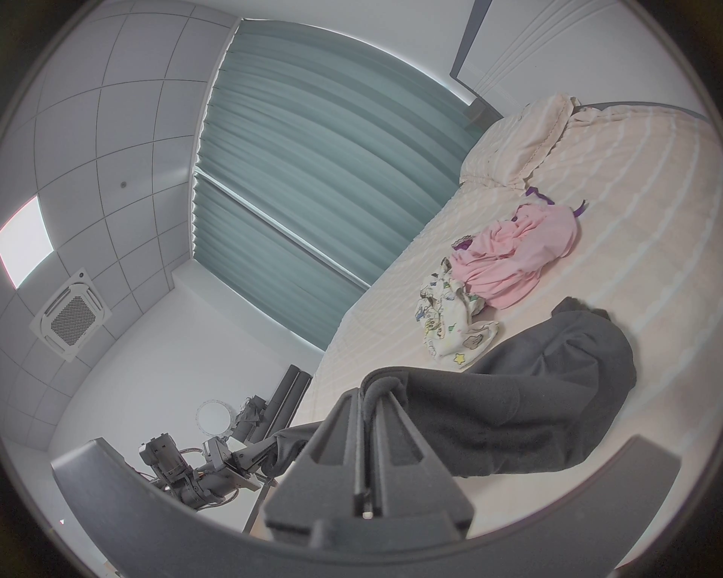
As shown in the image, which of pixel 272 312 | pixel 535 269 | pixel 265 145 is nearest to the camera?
pixel 535 269

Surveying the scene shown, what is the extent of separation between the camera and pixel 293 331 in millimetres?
2957

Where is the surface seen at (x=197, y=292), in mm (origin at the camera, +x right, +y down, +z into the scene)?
(-2548, 40, 2492)

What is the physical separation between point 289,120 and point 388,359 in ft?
6.268

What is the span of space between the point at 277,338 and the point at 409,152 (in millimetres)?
2868

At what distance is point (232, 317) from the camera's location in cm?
261.3

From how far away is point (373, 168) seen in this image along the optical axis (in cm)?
138.9

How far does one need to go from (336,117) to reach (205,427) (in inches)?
143.72

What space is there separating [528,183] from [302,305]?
8.310 ft

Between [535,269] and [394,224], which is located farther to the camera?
[394,224]

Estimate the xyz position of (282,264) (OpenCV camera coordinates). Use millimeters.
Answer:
(-933, -295, 2217)

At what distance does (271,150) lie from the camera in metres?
1.458

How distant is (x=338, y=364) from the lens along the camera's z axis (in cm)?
109.1

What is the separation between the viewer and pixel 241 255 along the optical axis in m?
2.310

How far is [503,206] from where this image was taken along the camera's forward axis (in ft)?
1.629

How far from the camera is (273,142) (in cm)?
140.9

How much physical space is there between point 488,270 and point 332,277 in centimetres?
188.8

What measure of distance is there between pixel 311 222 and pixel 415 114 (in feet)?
4.225

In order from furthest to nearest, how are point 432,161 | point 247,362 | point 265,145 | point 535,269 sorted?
point 247,362, point 265,145, point 432,161, point 535,269

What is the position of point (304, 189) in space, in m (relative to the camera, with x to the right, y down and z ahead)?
(-0.513, -0.909, 1.626)

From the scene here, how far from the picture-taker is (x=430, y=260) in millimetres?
822

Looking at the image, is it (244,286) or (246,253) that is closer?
(246,253)
